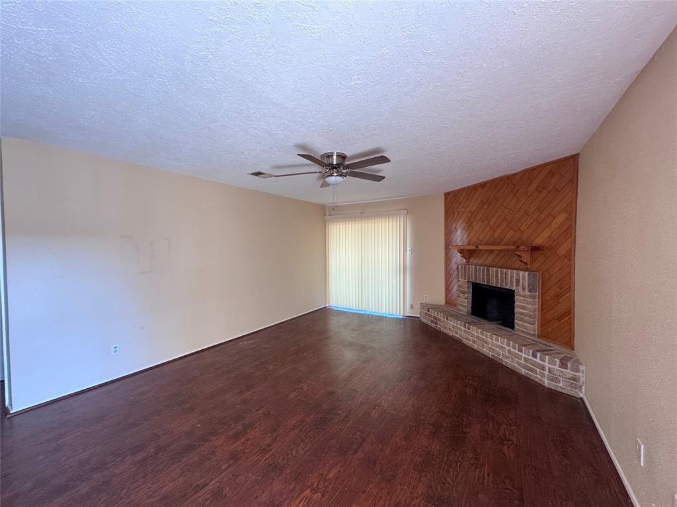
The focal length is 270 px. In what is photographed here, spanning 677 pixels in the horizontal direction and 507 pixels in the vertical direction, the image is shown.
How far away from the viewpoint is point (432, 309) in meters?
5.01

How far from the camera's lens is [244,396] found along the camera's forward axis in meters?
2.82

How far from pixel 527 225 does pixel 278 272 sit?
13.7ft

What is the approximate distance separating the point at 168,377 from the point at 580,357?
456 cm

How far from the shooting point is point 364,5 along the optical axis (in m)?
1.11

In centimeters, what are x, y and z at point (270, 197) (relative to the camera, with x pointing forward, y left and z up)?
(509, 130, 106)

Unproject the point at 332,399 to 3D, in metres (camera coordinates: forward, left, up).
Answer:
(2.75, 0.06, -1.50)

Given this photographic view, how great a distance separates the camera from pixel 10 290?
2.49 m

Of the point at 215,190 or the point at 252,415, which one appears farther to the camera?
the point at 215,190

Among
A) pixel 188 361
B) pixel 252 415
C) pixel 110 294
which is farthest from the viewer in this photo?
pixel 188 361

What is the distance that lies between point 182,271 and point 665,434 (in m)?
4.59

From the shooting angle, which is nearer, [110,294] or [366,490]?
[366,490]

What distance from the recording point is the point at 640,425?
1564 mm

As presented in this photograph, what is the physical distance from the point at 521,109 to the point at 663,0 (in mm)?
860

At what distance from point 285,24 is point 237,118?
1.04 m

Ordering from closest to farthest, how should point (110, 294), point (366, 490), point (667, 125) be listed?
point (667, 125) < point (366, 490) < point (110, 294)

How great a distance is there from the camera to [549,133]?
2.41m

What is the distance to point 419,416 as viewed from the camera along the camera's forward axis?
2.44 metres

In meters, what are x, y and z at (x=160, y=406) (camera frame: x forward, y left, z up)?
(2.65, 1.76, -1.52)

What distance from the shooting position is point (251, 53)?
137 centimetres

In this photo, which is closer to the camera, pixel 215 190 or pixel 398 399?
pixel 398 399

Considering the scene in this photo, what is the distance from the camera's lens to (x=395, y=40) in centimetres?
129

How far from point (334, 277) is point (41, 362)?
16.2 feet
